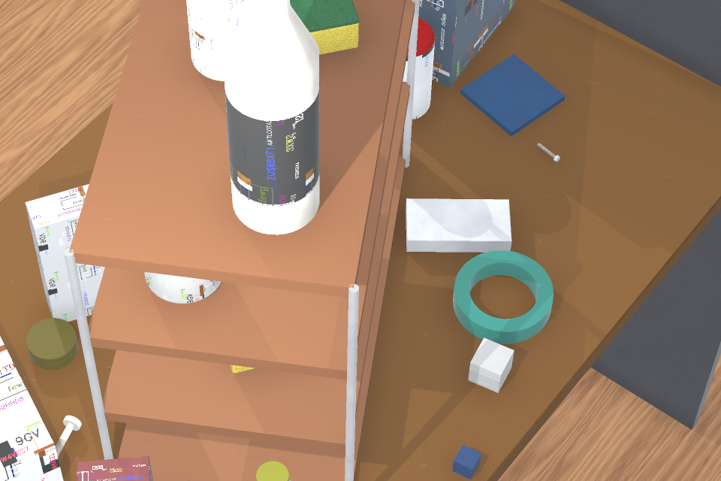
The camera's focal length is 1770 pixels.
Find the difference in distance from the camera, the box seen at (457, 225) versus point (260, 270). Answer in feet. Tell me briefly.
Something like 1.7 ft.

Distance of the tile seen at (512, 95) from the lens? Answer in feet. Tell me briefly.
Approximately 7.1 ft.

If I'm looking through this camera, how far away is the bolt seen at (70, 427)? Answer in feet. Tell me briefly.
Around 6.1 ft.

From the camera's point of view, which is nearer: point (6, 56) or point (659, 254)? Tell me briefly.
Point (659, 254) is in front.

How much depth separates point (529, 453) from point (7, 71)? Answer in feet. Tell me briefly.
Point (7, 71) sits 1.5 ft further back.

Figure out whether point (135, 372) or point (689, 466) is nearer the camera. Tell me briefly.
Point (135, 372) is the nearer one.

